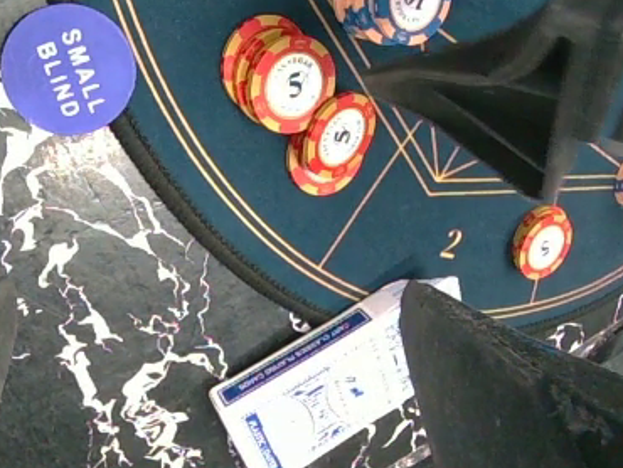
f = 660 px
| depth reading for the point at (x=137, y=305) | 28.7 cm |
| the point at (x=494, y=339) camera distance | 11.1 cm |
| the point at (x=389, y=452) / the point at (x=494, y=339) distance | 33.2 cm |
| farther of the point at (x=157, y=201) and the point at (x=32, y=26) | The point at (x=157, y=201) |
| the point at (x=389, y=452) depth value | 42.0 cm |
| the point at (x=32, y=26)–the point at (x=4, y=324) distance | 12.5 cm |
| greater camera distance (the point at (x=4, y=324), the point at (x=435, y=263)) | The point at (x=435, y=263) |
